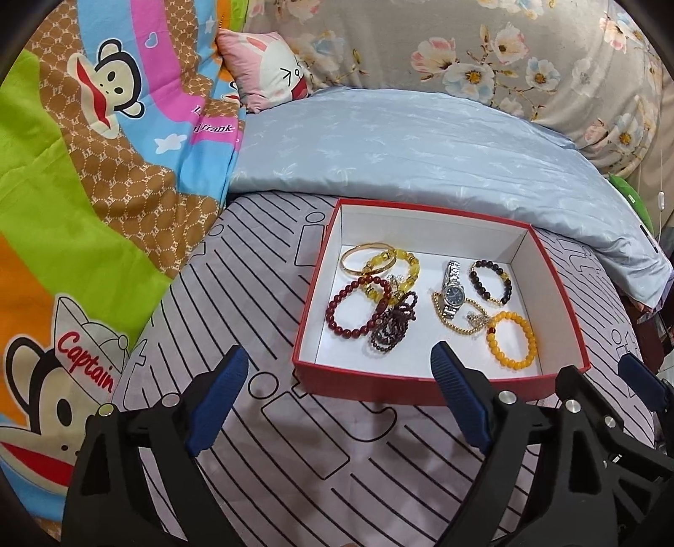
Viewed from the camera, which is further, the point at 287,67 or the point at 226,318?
the point at 287,67

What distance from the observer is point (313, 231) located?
327 millimetres

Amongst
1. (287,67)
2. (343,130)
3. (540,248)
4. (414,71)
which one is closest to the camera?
(540,248)

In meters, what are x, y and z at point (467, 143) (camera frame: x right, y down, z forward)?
(0.306, -0.306, 0.499)

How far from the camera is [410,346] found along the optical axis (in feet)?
0.712

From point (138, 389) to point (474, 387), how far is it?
0.270 m

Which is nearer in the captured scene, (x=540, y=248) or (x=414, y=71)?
(x=540, y=248)

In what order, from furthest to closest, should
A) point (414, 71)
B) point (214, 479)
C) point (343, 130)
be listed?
point (414, 71)
point (343, 130)
point (214, 479)

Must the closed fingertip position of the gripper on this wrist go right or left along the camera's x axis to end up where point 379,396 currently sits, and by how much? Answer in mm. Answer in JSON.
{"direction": "right", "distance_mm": 30}

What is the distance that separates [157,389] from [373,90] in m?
1.100

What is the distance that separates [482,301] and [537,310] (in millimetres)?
66

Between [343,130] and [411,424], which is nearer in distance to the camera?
[411,424]

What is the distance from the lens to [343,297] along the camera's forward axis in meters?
0.251

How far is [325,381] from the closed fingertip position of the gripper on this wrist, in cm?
4.4

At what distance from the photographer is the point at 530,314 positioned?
225mm

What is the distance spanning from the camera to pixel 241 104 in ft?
2.193

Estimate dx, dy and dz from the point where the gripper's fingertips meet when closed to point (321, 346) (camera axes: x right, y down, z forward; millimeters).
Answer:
(-13, 29, 89)

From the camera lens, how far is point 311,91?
0.878 meters

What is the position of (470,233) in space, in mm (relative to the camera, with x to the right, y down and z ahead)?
(151, -45, 264)

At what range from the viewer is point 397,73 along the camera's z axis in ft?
2.604

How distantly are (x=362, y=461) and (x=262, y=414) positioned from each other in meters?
0.086

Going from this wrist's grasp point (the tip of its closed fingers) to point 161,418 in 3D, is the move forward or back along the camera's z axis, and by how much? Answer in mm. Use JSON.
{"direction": "back", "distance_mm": 76}

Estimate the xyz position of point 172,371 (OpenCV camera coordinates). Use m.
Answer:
(-0.154, 0.092, 0.195)

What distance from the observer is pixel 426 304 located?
0.809ft

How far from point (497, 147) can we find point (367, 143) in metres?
0.367

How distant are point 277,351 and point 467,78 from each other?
3.779 feet

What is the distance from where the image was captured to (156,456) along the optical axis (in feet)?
0.132
